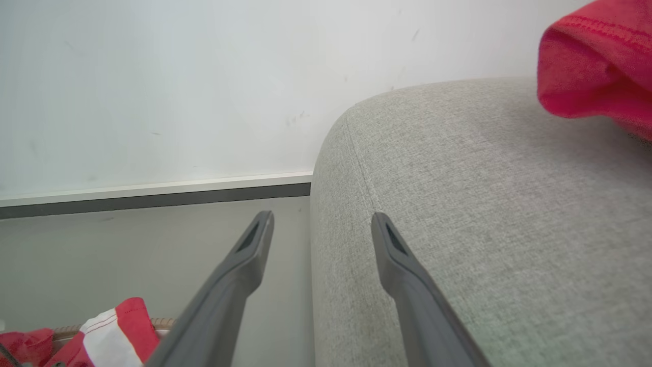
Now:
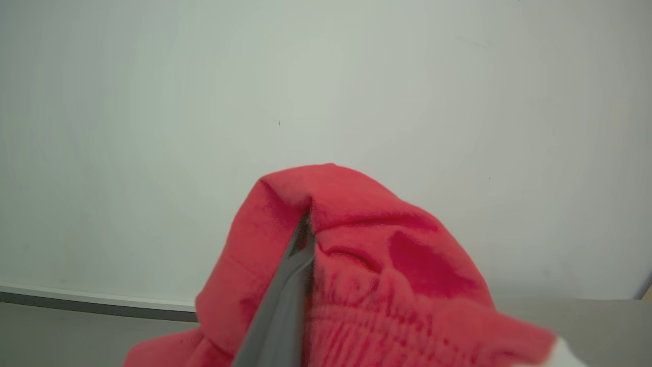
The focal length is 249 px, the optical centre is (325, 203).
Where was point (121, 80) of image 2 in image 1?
out of view
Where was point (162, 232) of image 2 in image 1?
[149, 83]
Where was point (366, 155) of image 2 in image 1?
out of view
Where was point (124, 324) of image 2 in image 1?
[152, 213]
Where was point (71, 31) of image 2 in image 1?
out of view
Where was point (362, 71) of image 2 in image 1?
out of view
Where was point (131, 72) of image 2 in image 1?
out of view
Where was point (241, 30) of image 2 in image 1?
out of view
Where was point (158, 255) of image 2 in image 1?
[158, 120]
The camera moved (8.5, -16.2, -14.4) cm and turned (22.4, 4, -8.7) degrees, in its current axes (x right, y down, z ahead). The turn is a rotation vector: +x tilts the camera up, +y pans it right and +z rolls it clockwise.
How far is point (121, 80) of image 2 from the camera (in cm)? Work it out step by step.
In image 1: out of view, so can't triangulate
Depth by eye ≈ 50.3 cm
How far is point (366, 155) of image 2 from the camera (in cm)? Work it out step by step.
In image 1: out of view, so can't triangulate
Depth by eye ≈ 58.9 cm
